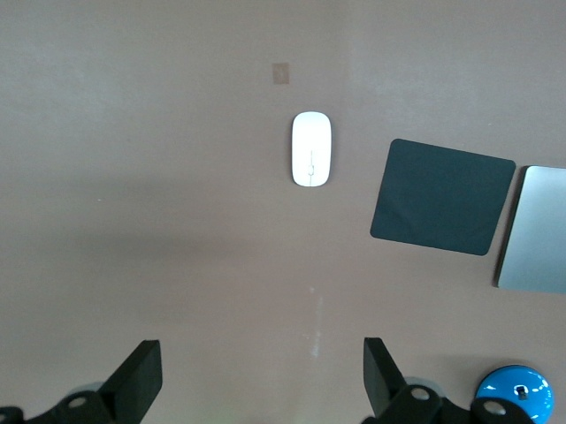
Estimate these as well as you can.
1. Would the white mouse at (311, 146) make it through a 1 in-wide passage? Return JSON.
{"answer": false}
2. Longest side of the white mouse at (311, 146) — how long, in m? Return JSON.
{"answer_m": 0.113}
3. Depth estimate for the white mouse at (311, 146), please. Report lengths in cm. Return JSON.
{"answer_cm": 51.7}
